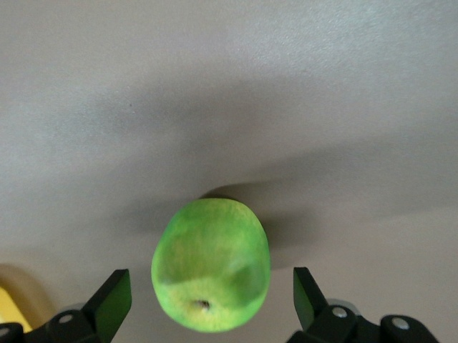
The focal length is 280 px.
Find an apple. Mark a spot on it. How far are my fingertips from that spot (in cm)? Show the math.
Where the fingertips would meet: at (212, 273), depth ≈ 16.4 cm
Apple: at (210, 266), depth ≈ 15.3 cm
Ahead = object depth - fingertip depth = 15.3 - 16.4 = -1.1 cm
Right of the fingertips ≈ 0.0 cm
Down from the fingertips ≈ -0.8 cm
Straight-line distance = √(ahead² + right² + down²) = √((-1.1)² + 0.0² + (-0.8)²) = 1.4 cm
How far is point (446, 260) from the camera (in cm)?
20.5
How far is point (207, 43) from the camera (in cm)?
17.4
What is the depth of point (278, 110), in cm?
18.3
